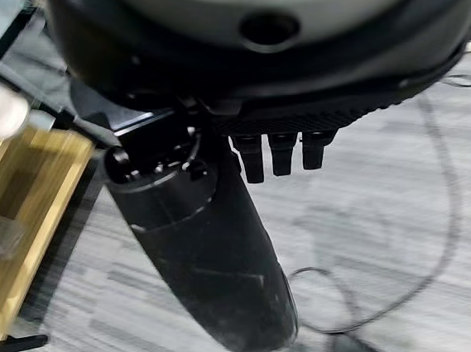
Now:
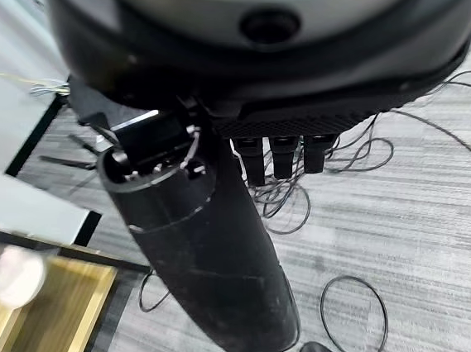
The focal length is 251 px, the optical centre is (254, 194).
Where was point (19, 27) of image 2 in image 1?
out of view
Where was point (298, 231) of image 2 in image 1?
hidden
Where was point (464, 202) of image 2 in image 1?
hidden
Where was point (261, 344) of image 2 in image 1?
on the gripper
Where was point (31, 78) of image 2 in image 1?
out of view
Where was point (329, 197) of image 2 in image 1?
hidden
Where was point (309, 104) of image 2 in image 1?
on the gripper
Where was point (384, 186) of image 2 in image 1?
hidden
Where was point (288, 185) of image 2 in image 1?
hidden
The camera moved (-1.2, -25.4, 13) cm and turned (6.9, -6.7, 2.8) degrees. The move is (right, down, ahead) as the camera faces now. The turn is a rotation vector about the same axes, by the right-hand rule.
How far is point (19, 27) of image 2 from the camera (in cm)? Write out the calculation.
In image 1: out of view, so can't triangulate
Depth ≈ 118.6 cm
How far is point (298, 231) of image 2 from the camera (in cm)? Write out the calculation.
In image 1: hidden, so can't triangulate
Depth ≈ 74.2 cm
